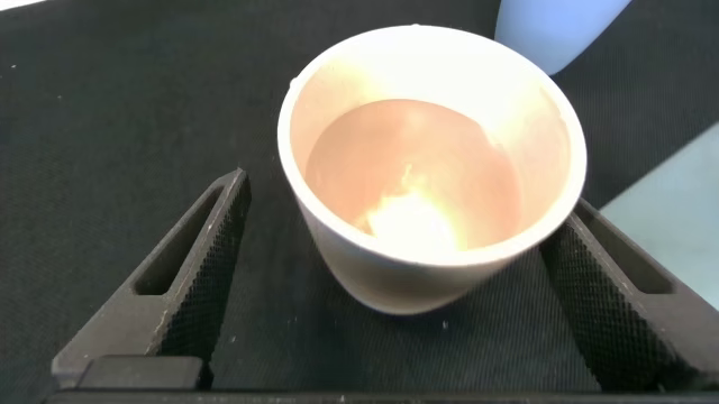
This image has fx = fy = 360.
Operator: Is the surface at [562, 88] less than 10 centimetres from the camera? Answer in JSON.
Robot: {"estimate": false}
Operator: Is the camera more than 4 centimetres away from the surface at [564, 124]? Answer in JSON.
Robot: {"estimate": true}
Operator: Along the viewing direction, how far away is the surface at [493, 324] (centimeters)? Round it. Answer in JSON.
Robot: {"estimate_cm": 16}
Operator: From where the camera stands, is the surface at [348, 305] or the surface at [671, 279] closer? Answer in JSON.
Robot: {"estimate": "surface at [671, 279]"}
Operator: Give the depth of the surface at [379, 222] relative to the camera. (in centimeters) Round it. Answer in JSON.
Robot: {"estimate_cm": 14}
Operator: what is distance of the surface at [394, 352] to the camera
(in centimeters) Round it. Answer in JSON.
Robot: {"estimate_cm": 16}
